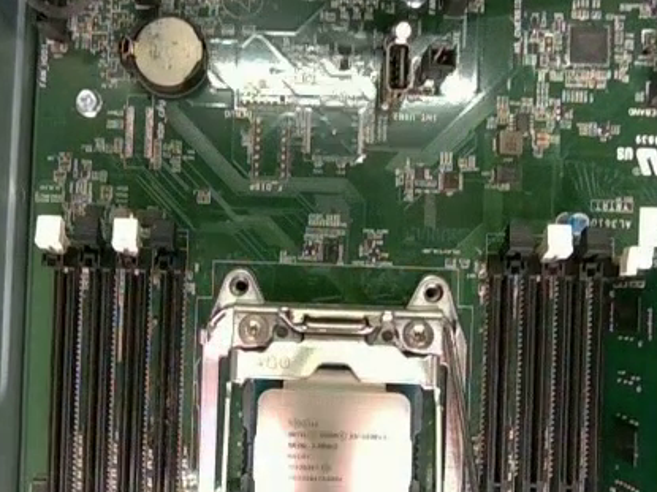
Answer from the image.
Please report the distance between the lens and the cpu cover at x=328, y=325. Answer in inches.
about 6.9 inches

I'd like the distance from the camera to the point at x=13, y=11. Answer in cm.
about 17.6 centimetres

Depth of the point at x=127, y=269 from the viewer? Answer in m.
about 0.171 metres

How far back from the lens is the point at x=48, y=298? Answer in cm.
about 17.5 centimetres

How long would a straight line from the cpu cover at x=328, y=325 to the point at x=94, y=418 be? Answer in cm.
about 7.3 centimetres

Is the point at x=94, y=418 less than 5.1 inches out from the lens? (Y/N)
N

